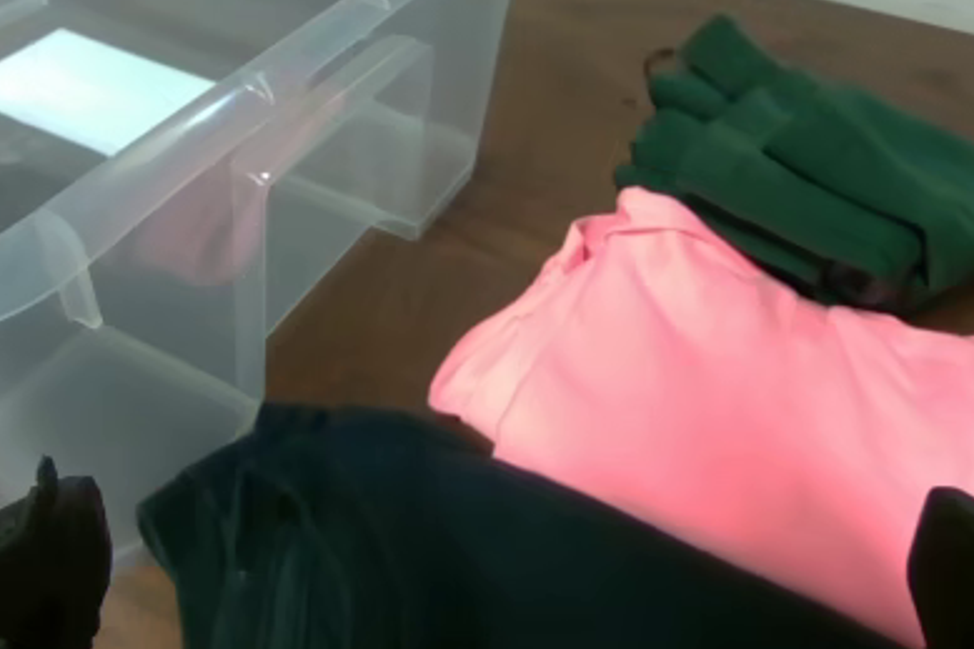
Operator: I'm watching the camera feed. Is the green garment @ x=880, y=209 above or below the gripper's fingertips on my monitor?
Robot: above
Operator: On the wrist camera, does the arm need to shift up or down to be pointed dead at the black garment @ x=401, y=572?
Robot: down
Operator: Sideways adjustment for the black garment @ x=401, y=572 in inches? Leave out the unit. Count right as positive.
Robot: -1.1
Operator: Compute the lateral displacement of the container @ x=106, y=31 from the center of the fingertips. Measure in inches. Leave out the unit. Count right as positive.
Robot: -8.6
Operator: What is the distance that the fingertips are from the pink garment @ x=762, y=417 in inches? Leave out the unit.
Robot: 7.0
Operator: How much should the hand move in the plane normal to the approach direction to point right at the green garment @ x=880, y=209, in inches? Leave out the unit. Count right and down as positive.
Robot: 5.0, 1.2
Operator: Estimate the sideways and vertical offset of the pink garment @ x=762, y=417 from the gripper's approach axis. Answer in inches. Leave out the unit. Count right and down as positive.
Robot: 3.1, 3.2
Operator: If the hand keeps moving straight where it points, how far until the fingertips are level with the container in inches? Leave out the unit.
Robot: 14.7
